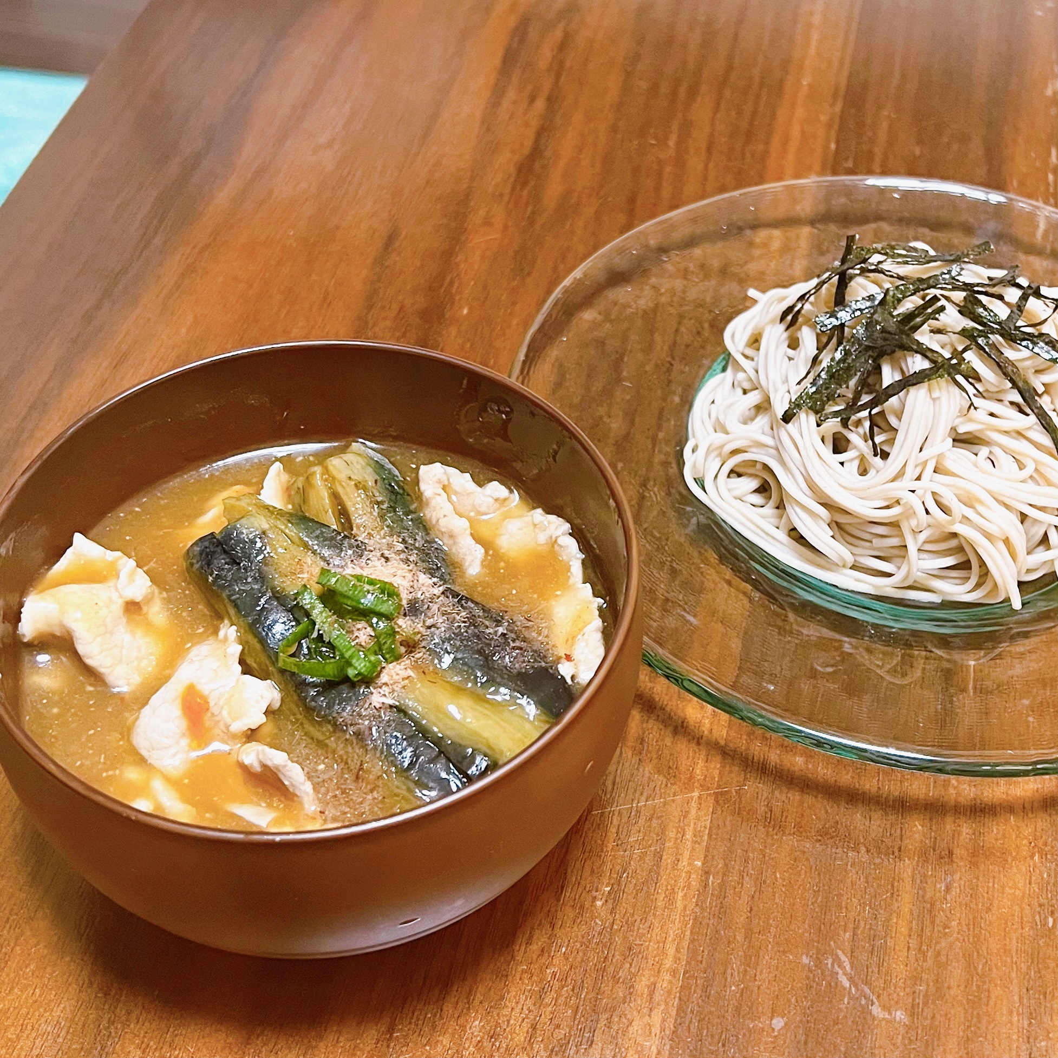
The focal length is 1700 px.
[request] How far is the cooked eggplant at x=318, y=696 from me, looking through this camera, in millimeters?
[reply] about 357 mm
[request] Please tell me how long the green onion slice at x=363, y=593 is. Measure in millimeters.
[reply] about 19 mm
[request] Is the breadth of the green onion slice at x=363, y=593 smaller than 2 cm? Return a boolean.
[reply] true
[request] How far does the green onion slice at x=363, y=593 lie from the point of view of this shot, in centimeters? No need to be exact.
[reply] about 37 cm
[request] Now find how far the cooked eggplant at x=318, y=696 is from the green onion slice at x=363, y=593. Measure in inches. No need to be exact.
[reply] about 1 in
